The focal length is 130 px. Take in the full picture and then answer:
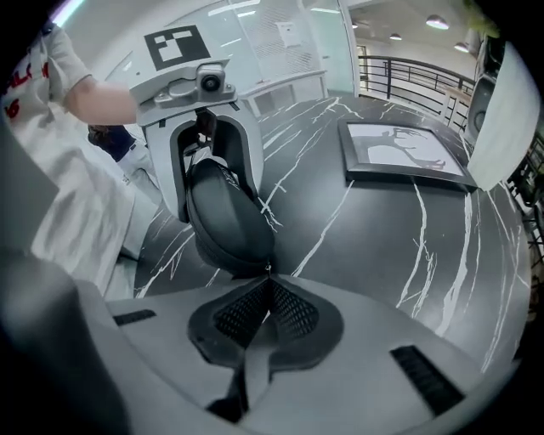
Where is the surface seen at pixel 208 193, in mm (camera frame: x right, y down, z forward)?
(-47, -15, 88)

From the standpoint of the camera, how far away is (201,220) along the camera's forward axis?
0.078 m

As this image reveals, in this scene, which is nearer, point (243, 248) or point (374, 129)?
point (243, 248)

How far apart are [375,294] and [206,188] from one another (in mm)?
154

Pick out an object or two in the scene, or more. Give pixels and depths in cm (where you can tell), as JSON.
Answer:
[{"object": "glasses case", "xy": [225, 221]}, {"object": "black marble table", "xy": [382, 246], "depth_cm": 8.8}]

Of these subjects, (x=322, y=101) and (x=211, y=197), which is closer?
(x=211, y=197)

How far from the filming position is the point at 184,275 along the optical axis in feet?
0.451

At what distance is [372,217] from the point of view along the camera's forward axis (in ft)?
0.340

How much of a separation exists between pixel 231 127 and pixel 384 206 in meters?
0.174

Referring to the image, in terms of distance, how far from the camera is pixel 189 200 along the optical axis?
8.8cm

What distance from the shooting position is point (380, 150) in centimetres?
12.9

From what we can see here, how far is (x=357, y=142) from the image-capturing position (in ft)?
0.491

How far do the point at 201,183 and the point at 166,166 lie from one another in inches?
1.38

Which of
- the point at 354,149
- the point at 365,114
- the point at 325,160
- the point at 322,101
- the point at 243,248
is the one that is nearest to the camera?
the point at 243,248

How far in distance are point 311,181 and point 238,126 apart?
10.4 cm

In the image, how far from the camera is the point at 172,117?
8.3cm

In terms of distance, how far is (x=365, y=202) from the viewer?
113mm

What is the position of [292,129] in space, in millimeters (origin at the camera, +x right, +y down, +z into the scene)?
(45, -182, 246)
